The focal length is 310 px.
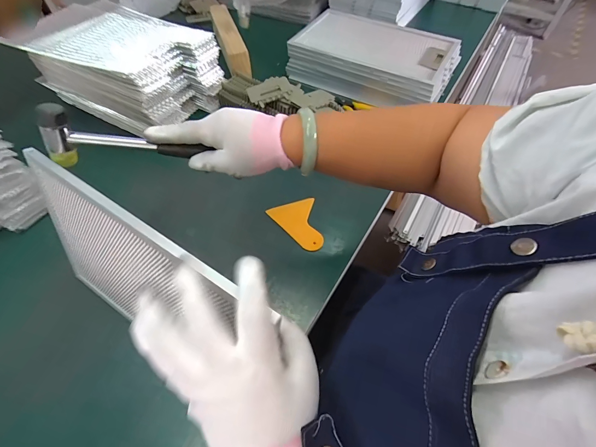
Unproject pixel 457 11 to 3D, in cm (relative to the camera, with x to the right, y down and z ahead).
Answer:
(54.8, -72.7, 105.8)

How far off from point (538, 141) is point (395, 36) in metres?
0.650

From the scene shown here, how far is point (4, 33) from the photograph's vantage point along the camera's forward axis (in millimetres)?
1577

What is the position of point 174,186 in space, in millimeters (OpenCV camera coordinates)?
(-200, -61, 501)

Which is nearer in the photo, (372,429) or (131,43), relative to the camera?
(372,429)

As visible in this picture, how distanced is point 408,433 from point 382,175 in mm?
261

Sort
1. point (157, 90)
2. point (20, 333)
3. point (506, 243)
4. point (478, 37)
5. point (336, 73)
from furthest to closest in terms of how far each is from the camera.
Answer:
point (478, 37)
point (336, 73)
point (157, 90)
point (20, 333)
point (506, 243)

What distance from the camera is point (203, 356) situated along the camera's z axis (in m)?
0.195

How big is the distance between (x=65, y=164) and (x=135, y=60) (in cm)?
29.5

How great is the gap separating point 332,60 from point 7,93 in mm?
893

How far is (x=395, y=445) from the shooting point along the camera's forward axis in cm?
18.8

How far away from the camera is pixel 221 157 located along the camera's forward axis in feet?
1.079

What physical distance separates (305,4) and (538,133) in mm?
890

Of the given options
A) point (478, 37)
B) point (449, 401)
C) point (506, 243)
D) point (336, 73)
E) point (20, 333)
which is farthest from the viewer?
point (478, 37)

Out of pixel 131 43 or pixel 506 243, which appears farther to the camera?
pixel 131 43

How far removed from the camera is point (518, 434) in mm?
146

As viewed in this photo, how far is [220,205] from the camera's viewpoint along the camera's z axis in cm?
52.4

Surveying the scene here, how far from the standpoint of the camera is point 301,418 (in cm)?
20.4

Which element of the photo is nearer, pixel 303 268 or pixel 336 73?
pixel 303 268

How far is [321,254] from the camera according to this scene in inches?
21.01

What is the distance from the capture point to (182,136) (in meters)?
0.322

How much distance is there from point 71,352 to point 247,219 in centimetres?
33.1

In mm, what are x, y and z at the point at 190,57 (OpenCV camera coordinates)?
(-206, -318, 589)
